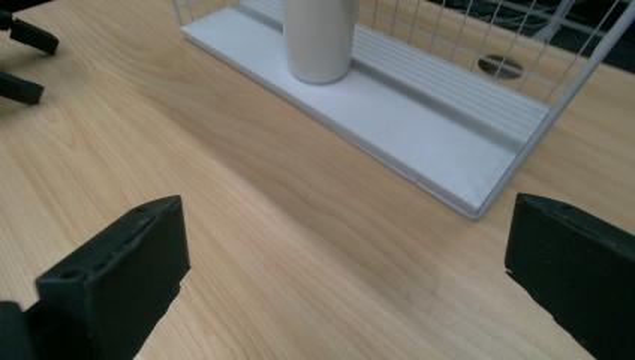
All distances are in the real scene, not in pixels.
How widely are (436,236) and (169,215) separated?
0.683 feet

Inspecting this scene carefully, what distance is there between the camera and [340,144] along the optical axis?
0.30 meters

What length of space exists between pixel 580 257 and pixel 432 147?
0.701ft

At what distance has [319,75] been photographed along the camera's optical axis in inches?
12.31

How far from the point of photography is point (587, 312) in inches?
2.67

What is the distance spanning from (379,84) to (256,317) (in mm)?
239

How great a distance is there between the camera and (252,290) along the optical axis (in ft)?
0.71

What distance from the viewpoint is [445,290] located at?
8.51 inches

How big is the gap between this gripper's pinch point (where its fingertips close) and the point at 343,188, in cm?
15.6

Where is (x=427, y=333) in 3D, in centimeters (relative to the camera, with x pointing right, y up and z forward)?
(6.8, -9.5, 20.0)

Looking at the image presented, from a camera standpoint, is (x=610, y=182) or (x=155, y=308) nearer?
(x=155, y=308)

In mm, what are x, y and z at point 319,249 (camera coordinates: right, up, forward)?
(2, -50, 234)

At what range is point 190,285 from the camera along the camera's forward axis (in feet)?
0.71

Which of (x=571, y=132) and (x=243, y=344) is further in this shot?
(x=571, y=132)

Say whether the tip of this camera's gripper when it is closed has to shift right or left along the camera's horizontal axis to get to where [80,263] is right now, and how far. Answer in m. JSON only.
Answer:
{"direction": "left", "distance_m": 0.050}

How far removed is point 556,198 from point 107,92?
0.44 meters

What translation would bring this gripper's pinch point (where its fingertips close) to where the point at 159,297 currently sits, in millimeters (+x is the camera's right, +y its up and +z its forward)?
(-44, -20, -40)

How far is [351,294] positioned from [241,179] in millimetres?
129

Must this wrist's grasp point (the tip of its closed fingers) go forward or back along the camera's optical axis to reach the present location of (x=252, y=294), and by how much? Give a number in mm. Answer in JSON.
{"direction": "forward", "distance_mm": 102}

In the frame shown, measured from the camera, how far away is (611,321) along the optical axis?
64 mm

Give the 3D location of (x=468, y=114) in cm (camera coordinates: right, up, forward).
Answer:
(13.8, 5.9, 29.8)

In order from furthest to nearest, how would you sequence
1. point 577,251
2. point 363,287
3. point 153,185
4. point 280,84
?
point 280,84, point 153,185, point 363,287, point 577,251

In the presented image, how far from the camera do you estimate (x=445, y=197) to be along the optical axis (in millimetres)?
254

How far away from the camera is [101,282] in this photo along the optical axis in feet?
0.18

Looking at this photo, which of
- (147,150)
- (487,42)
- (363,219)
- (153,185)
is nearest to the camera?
(363,219)

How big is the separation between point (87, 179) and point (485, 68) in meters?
0.42
